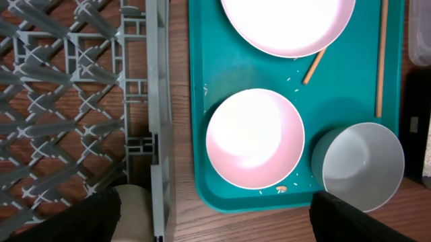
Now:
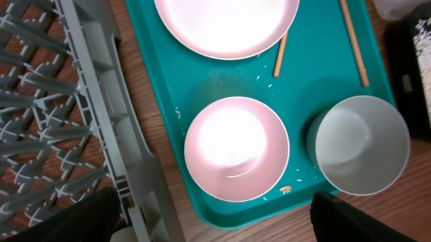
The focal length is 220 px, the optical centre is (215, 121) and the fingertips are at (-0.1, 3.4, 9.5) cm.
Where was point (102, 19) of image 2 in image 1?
out of view
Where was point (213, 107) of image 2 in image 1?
[246, 94]
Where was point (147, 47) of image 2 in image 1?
[195, 16]
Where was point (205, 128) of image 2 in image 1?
[231, 111]
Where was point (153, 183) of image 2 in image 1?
[169, 149]
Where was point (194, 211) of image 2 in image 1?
[195, 186]
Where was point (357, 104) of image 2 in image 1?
[369, 130]
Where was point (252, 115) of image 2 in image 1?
[278, 113]
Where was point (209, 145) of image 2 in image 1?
[226, 129]
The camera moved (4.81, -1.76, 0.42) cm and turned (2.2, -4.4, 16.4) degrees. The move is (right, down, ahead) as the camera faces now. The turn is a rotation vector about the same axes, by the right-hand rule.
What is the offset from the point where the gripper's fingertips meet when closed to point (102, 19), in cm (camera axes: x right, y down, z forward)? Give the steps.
Same point in image 1: out of view, so can't triangulate
Depth ≈ 24.0 cm
Right of the camera ≈ -12.5 cm
Down from the camera ≈ -11.3 cm
Offset = (right, down, depth) - fingertips = (-12.5, -11.3, 24.0) - (-0.1, 3.4, 9.5) = (-12.4, -14.7, 14.5) cm
Between the fingers? no
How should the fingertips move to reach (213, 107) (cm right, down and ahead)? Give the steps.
Same point in image 1: (246, 94)
Lens distortion: small
Corrected for the turn = (246, 94) rotated by (-2.2, 4.4, -16.4) degrees = (255, 92)
Parallax in x = 255 - 213 = 42 px
Pixels from centre = 255 - 215 = 40 px
Depth = (focal length × move right - pixels from centre × move ahead) / parallax = (220 × 4.81 - 40 × 0.42) / 42 = (1058.2 - 16.8) / 42 = 1041.4 / 42 = 24.8 cm
Right of the camera = (x - centre x) × depth / focal length = (213 - 215) × 24.8 / 220 = -0.2 cm
Down from the camera = (y - centre y) × depth / focal length = (107 - 121) × 24.8 / 220 = -1.6 cm
Offset = (right, down, depth) - fingertips = (-0.2, -1.6, 24.8) - (-0.1, 3.4, 9.5) = (-0.1, -5.0, 15.3) cm
Between the fingers? no
